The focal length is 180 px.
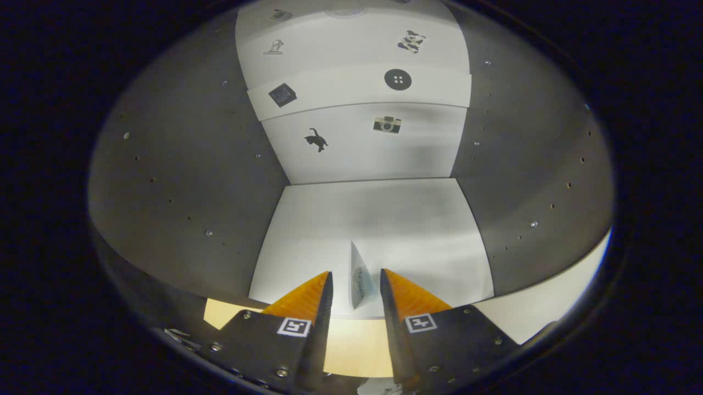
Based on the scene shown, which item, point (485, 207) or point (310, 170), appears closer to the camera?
point (485, 207)

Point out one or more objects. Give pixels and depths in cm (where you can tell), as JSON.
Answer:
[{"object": "white shelf", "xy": [340, 90], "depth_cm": 21.2}, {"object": "white back wall", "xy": [363, 148], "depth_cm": 29.2}, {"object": "open cabinet", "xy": [181, 187]}]

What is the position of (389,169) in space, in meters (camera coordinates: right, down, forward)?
(0.063, -0.075, 0.325)

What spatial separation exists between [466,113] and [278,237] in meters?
0.384

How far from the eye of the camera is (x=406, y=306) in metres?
0.087

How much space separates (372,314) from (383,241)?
0.115m

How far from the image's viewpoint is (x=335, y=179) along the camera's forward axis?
0.348 meters

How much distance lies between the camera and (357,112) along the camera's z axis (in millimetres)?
241

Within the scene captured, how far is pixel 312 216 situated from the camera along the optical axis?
28.7 centimetres

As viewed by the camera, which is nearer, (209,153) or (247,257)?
(209,153)

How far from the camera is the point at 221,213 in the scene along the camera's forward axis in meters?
0.174

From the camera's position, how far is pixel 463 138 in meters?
0.249

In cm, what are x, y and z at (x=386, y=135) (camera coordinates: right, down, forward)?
(5.0, -13.0, 27.0)

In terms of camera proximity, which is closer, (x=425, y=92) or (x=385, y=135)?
(x=425, y=92)

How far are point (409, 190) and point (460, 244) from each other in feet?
0.445

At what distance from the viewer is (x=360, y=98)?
8.75 inches

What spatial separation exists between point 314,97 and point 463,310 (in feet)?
1.034

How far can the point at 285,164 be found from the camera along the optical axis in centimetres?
32.5
